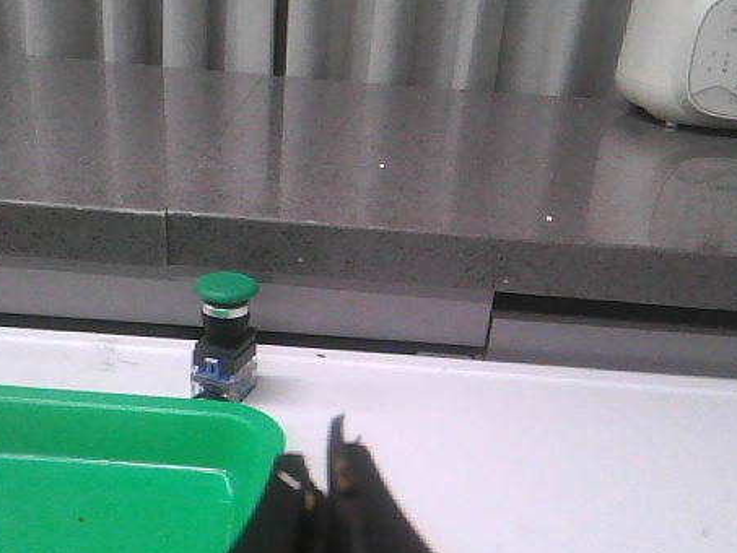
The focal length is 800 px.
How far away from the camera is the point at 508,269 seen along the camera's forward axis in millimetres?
538

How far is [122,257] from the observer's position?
1.734 ft

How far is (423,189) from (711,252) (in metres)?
0.203

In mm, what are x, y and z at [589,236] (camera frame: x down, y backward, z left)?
(-26, -548, -147)

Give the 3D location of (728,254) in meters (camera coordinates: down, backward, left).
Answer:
(-0.014, -0.538, -0.230)

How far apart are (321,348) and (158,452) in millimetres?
170

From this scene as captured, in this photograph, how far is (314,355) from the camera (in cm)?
55.3

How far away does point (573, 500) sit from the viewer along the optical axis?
1.427 feet

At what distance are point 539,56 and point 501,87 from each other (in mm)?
62

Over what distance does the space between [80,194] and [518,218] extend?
30.5 cm

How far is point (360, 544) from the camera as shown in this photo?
8.5 centimetres

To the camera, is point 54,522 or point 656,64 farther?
point 656,64

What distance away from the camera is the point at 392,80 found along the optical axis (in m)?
1.125

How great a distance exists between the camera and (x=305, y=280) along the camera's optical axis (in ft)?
1.786

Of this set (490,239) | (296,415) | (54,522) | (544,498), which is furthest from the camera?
(490,239)

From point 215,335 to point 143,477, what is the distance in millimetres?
94

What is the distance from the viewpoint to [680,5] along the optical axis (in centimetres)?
87.9

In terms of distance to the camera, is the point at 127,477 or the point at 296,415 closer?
the point at 127,477

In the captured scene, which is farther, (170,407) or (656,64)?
(656,64)

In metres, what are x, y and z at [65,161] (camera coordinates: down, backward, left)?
(-0.089, -0.608, 0.234)

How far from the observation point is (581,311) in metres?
0.572

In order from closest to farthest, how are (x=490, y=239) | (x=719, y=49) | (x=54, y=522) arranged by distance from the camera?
(x=54, y=522), (x=490, y=239), (x=719, y=49)

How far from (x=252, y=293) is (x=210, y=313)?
0.027 m
